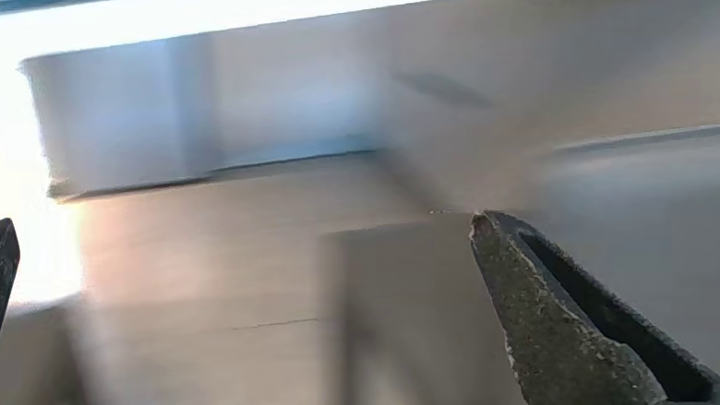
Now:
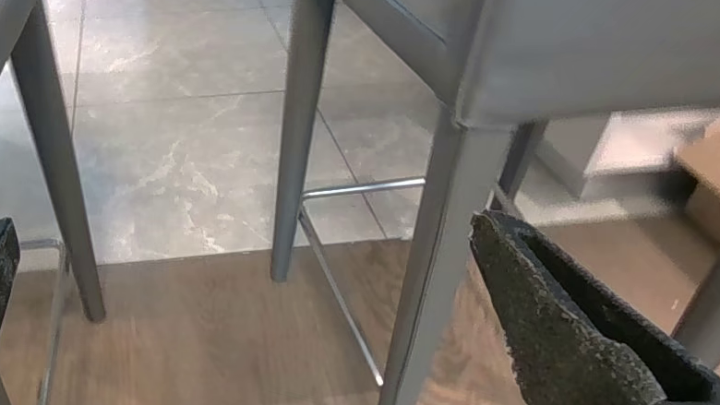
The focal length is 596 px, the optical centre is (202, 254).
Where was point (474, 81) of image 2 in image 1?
out of view
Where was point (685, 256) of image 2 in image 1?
out of view
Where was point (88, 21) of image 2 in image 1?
[154, 245]
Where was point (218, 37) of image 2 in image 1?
[277, 257]
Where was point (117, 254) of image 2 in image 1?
out of view
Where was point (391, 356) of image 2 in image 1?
out of view
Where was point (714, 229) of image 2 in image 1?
out of view
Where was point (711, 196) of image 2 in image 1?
out of view
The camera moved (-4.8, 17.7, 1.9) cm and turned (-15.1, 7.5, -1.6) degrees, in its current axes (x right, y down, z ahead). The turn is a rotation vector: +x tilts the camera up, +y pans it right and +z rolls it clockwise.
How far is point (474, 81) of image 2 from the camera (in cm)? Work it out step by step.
Same point in image 1: out of view, so can't triangulate
Depth by eye ≈ 38.0 cm
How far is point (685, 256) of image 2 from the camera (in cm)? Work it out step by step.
Same point in image 1: out of view, so can't triangulate
Depth by eye ≈ 104.5 cm
